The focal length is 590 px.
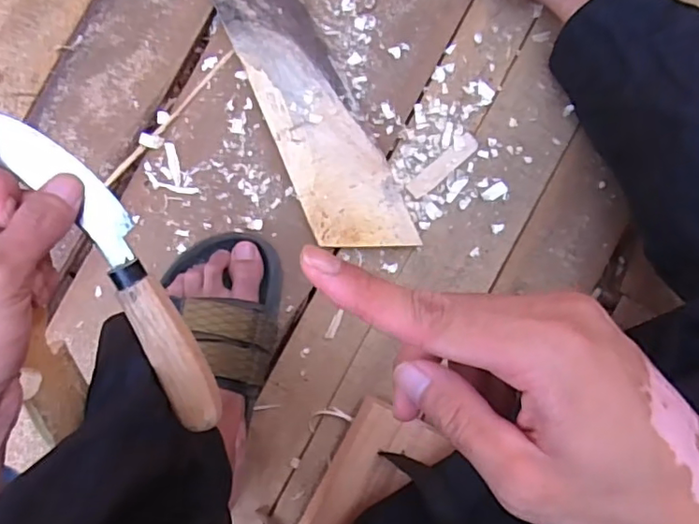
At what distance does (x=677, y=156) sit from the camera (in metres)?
0.43

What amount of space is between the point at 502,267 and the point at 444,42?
222 mm

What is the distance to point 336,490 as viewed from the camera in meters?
0.52

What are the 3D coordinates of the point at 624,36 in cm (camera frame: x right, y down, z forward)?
(21.8, -17.8, 46.6)

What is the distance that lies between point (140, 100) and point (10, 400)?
13.04 inches

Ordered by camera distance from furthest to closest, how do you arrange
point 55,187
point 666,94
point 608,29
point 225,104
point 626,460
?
point 225,104
point 608,29
point 666,94
point 55,187
point 626,460

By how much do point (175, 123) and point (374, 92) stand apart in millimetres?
185

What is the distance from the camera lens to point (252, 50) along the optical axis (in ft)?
1.70

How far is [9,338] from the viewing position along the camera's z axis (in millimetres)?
246

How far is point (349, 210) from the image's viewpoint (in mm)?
528

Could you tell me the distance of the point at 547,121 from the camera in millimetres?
572

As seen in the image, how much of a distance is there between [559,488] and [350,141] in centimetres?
38.4

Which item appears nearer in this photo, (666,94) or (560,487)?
(560,487)

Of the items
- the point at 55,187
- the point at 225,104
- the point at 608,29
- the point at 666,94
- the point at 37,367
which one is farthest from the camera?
the point at 225,104

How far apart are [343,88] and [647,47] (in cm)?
24.7

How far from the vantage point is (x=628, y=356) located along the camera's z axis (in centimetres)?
20.8

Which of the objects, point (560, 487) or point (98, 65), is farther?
point (98, 65)

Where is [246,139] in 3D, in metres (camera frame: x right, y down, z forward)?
(-0.094, -0.112, 0.538)

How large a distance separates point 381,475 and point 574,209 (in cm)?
31.7

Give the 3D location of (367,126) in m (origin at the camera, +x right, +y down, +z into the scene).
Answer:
(0.016, -0.123, 0.536)

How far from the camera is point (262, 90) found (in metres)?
0.52

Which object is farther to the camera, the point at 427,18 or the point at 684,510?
the point at 427,18

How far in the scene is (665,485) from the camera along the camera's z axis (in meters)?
0.19
